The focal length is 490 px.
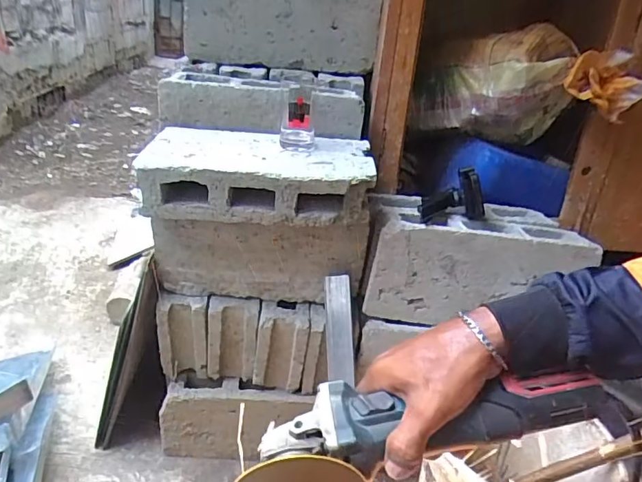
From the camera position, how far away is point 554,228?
0.966 meters

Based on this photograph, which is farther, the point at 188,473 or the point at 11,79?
the point at 11,79

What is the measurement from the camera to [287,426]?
0.375m

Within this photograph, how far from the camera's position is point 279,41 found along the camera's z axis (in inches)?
39.78

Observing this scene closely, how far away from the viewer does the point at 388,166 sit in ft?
3.372

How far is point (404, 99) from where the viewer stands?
0.981 m

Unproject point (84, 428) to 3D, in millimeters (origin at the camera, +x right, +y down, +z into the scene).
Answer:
(-544, 431, 1101)

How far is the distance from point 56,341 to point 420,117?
1148mm

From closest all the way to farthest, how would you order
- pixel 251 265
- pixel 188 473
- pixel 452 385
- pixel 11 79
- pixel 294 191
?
pixel 452 385 < pixel 294 191 < pixel 251 265 < pixel 188 473 < pixel 11 79

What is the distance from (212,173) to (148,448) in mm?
688

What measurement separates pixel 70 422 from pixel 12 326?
0.455m

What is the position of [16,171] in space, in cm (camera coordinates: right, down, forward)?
(-145.0, -33.3, 227.5)

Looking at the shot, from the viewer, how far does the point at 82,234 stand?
6.225ft

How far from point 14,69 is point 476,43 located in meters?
2.358

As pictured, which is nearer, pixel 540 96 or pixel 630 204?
pixel 540 96

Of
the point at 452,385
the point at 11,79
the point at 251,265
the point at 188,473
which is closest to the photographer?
the point at 452,385

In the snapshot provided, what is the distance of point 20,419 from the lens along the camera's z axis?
35.26 inches

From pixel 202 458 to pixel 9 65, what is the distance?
7.338 ft

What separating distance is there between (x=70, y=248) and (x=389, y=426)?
175.5 cm

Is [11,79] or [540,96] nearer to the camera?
[540,96]

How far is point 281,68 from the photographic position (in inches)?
40.73

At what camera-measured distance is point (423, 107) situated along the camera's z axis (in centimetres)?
111.2

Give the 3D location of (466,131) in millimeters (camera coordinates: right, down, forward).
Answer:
(324, -243, 1097)
